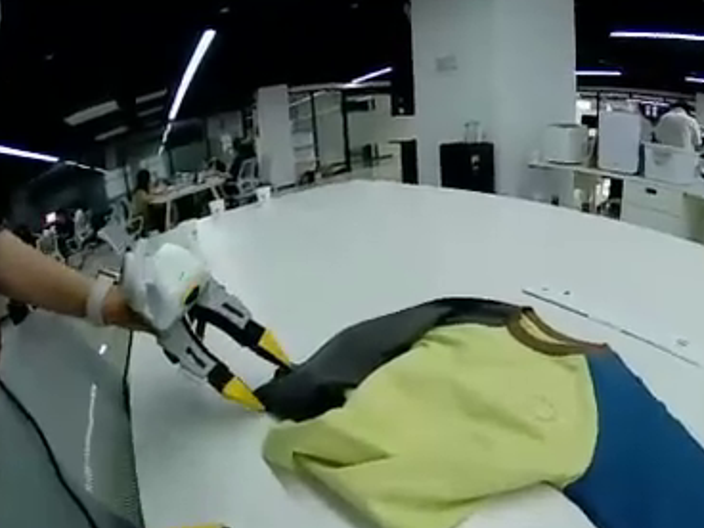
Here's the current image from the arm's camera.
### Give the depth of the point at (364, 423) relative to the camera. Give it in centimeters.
30.2 cm

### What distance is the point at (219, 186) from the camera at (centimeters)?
478.0 cm

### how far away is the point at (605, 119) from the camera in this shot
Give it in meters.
2.045 m

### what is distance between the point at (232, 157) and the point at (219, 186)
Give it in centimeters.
79.4 cm

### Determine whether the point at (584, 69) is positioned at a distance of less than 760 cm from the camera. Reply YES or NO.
YES

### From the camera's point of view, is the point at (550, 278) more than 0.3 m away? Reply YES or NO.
YES

